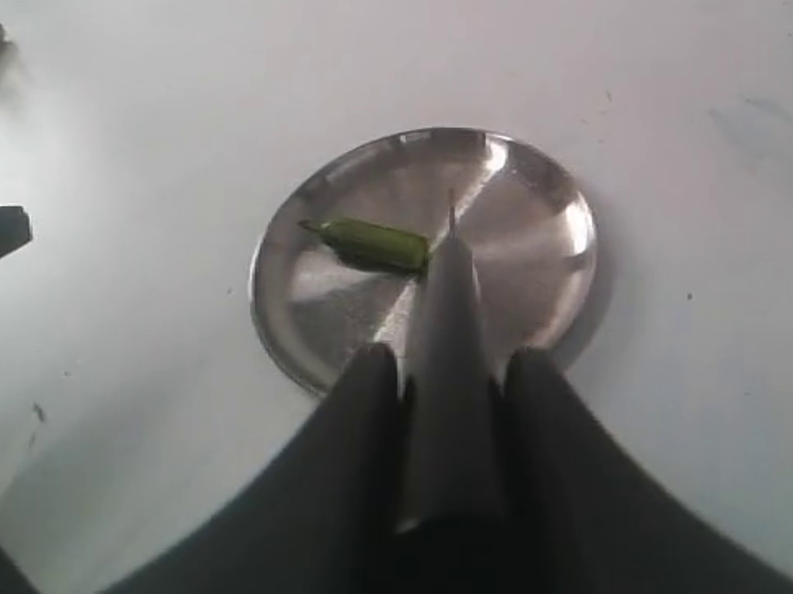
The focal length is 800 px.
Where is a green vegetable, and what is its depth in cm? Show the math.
Position in the image: (365, 244)
Opposite edges: (358, 265), (368, 223)
Apparent size = sqrt((368 - 358)**2 + (265 - 223)**2) = 43 px
True size ~ 3.2 cm
Distance = focal length * true size / apparent size = 800 * 3.2 / 43 = 59.5 cm
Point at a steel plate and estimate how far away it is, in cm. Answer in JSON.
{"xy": [524, 215], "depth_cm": 60.1}
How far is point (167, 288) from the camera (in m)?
0.638
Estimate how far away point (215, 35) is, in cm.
85.7
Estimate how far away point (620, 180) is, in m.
0.612
